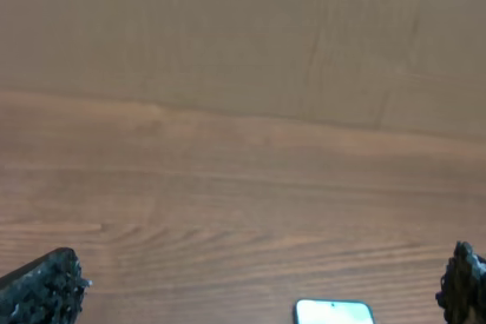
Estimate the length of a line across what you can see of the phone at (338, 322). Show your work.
True size ≈ 7.5 cm
Endpoints: (296, 322), (374, 322)
Size in pixels = 374 − 296 = 78 px
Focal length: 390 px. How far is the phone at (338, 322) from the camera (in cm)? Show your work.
Depth = focal length × true size ÷ size in pixels = 390 × 7.5 ÷ 78 = 37.5 cm
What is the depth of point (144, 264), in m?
0.38
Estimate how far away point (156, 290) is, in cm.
35.7
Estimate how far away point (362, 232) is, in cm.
46.5
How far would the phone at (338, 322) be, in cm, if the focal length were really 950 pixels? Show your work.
Depth = focal length × true size ÷ size in pixels = 950 × 7.5 ÷ 78 = 91.3 cm
